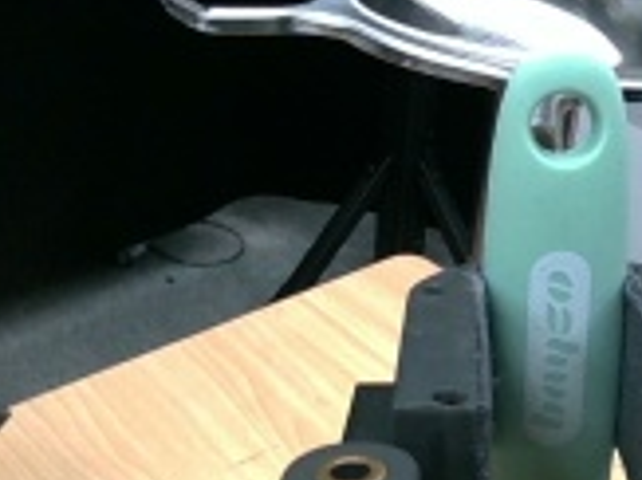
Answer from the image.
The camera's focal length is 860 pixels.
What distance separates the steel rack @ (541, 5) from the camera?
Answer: Around 14.0 cm.
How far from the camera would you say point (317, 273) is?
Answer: About 175.3 cm from the camera.
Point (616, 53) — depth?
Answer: I'd say 13.3 cm.
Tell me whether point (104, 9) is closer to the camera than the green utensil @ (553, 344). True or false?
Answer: False.
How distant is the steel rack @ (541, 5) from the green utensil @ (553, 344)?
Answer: Best guess: 6.6 cm.
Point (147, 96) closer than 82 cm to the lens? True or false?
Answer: False.
